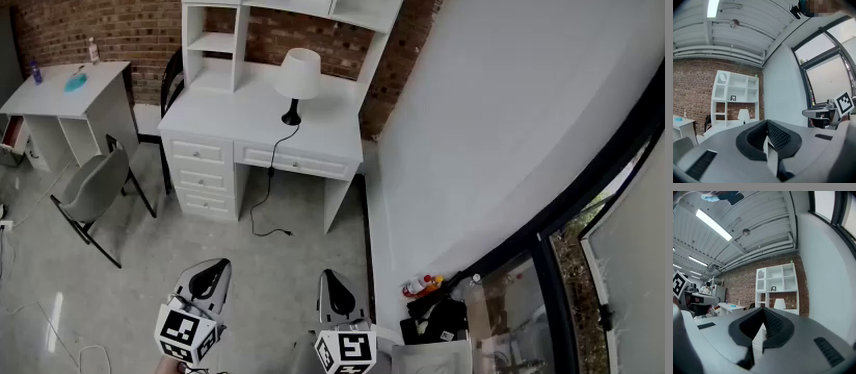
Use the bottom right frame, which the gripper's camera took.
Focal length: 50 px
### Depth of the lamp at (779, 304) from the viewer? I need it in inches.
About 35.2 in.

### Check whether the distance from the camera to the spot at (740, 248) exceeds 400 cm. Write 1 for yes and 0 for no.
0

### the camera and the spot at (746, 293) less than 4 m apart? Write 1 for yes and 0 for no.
1

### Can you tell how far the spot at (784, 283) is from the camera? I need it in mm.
1360 mm, roughly.

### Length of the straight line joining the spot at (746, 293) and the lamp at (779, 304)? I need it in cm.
Around 135.0 cm, point to point.

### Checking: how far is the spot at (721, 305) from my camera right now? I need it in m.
1.578 m or so.

